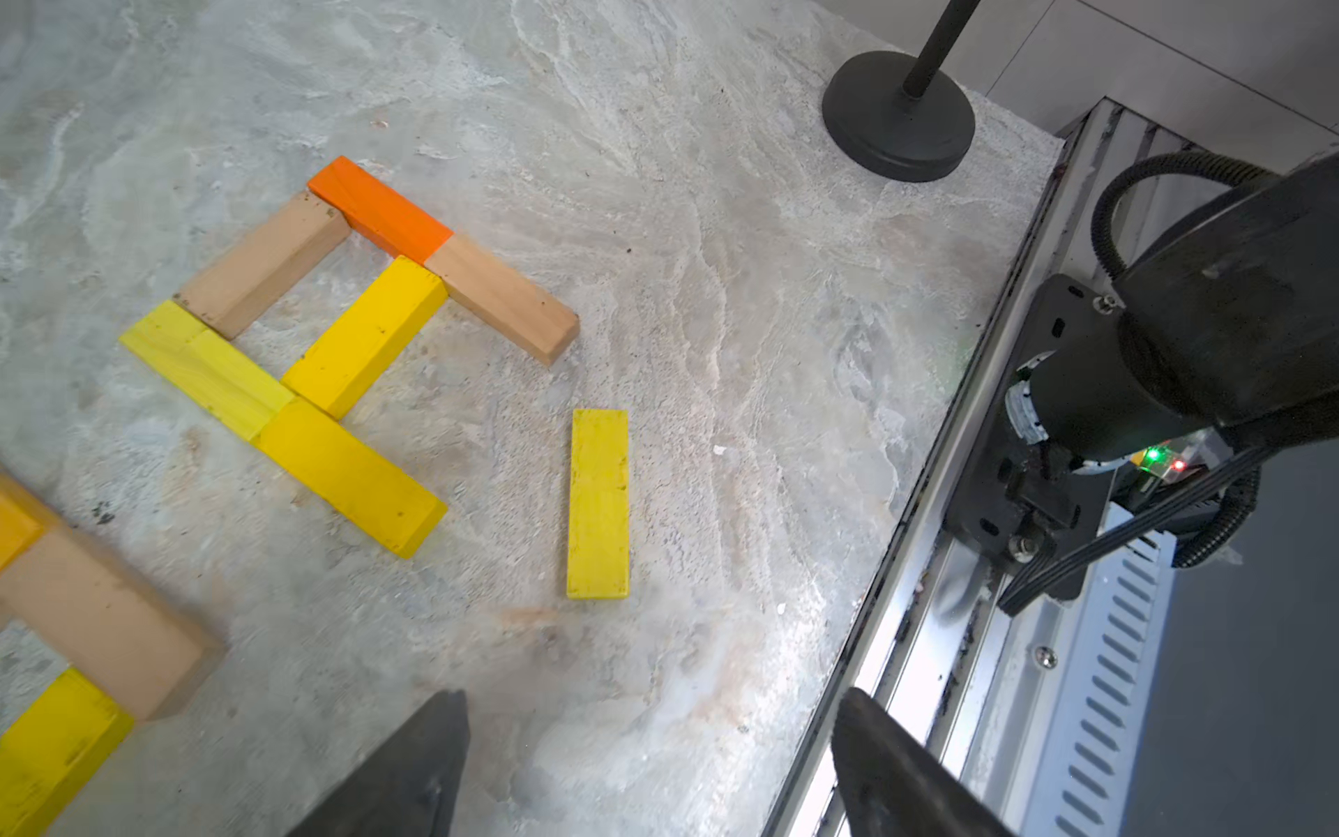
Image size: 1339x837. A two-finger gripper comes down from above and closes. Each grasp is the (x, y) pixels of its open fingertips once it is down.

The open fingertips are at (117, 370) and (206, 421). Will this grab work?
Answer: No

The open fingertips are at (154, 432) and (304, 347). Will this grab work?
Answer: Yes

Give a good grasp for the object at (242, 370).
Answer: [[209, 430], [277, 363]]

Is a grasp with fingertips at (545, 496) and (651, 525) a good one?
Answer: Yes

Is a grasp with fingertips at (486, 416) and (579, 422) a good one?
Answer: No

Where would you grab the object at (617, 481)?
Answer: [[550, 502], [646, 502]]

